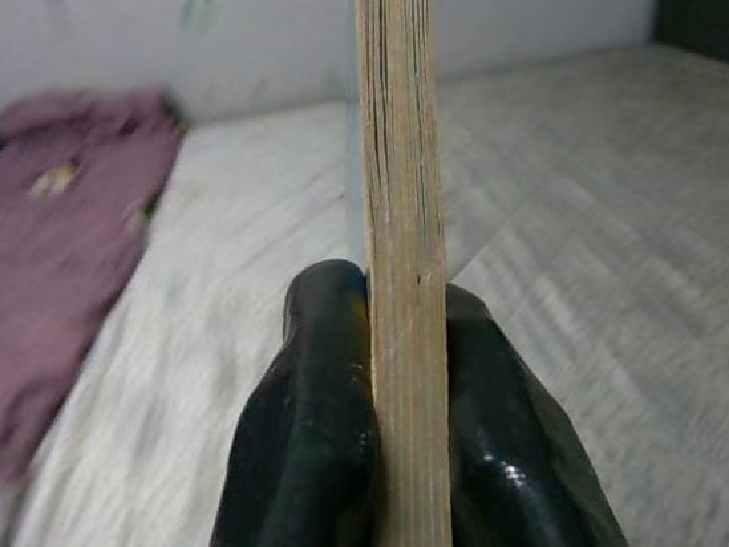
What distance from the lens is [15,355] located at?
65.2 centimetres

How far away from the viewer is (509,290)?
67.6 centimetres

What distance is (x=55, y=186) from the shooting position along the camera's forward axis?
3.541ft

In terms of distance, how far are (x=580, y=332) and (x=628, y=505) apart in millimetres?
206

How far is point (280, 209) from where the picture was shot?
934 mm

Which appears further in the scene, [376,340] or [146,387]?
[146,387]

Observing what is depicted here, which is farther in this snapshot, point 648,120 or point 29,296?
point 648,120

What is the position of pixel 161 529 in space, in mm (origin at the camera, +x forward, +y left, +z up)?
(473, 179, -225)

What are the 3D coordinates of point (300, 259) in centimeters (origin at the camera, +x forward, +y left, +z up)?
(79.4, 9.5, 2.0)

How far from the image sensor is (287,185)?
1.01 metres

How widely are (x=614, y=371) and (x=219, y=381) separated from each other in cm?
42.0

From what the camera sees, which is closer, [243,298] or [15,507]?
[15,507]

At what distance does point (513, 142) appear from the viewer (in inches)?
41.03

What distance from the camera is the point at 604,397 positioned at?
20.70 inches

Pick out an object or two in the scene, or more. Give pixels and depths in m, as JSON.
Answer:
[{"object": "book", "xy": [401, 214], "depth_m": 0.073}]

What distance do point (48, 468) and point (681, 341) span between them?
666mm

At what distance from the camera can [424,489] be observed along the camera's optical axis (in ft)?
0.21

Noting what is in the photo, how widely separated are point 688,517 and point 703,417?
0.351 feet
